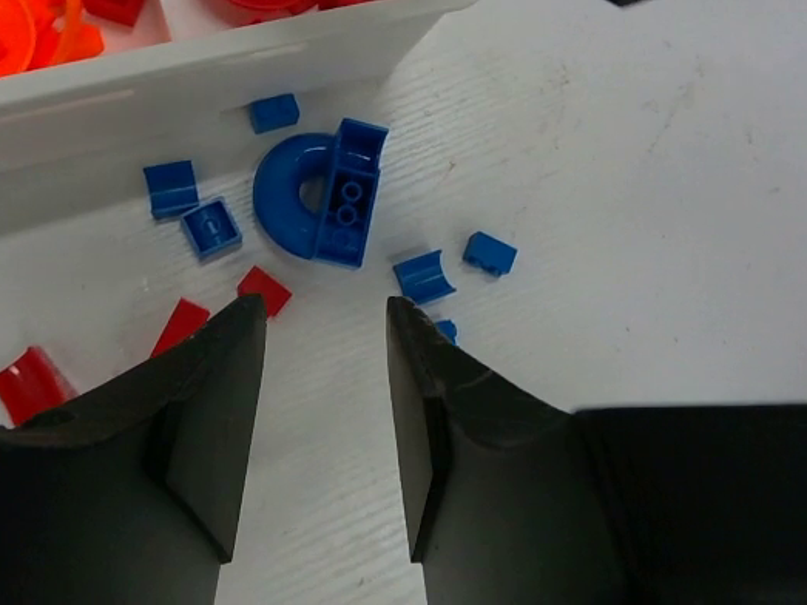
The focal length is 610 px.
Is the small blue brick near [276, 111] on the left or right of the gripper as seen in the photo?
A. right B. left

B

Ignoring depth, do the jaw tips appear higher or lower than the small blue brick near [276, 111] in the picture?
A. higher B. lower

B

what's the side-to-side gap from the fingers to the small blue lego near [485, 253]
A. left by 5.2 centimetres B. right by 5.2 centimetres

B

